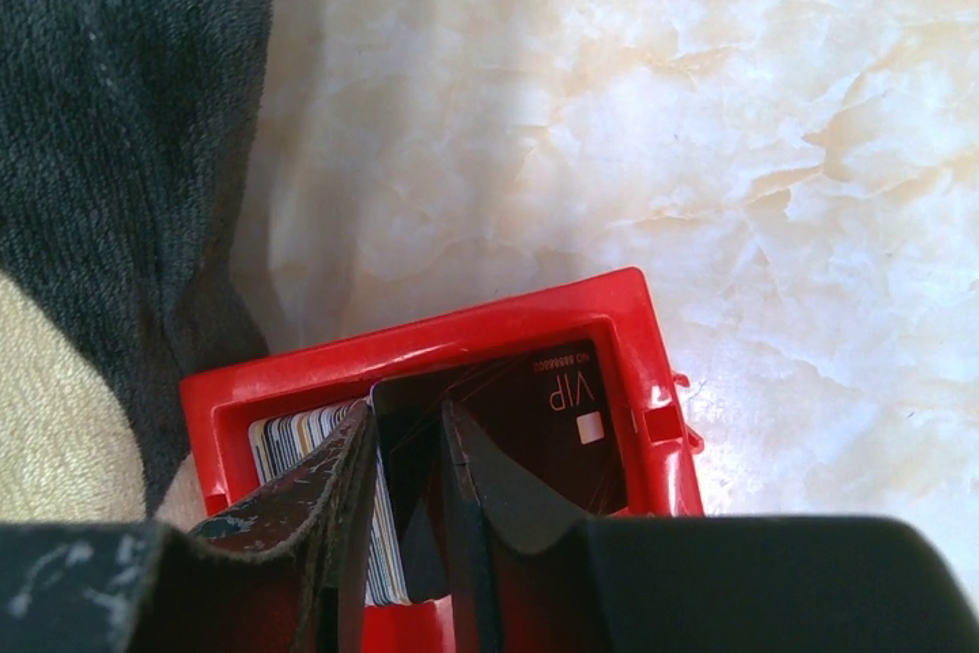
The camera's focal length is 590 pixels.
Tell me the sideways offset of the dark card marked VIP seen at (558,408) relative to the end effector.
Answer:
right: 3.7cm
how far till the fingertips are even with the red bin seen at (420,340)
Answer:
1.1cm
